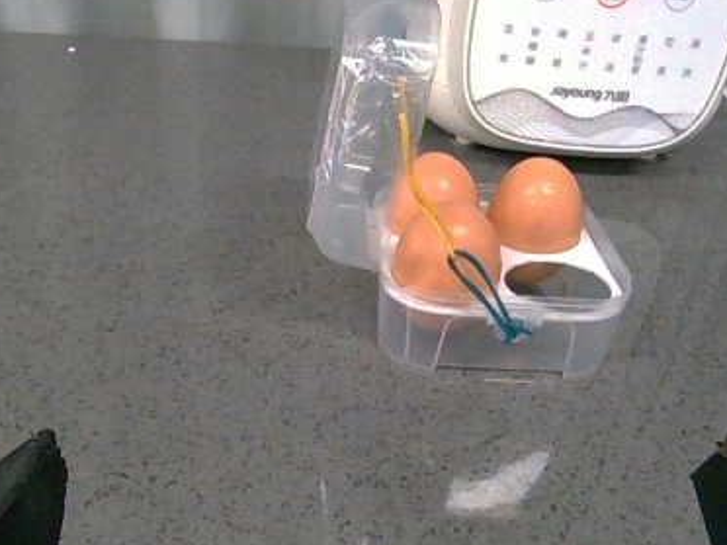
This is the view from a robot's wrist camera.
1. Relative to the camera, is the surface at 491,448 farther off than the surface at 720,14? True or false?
false
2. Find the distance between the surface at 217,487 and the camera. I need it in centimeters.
Relative to the camera, the surface at 217,487 sits at a depth of 25.8cm.
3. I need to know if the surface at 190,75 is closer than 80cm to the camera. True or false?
true
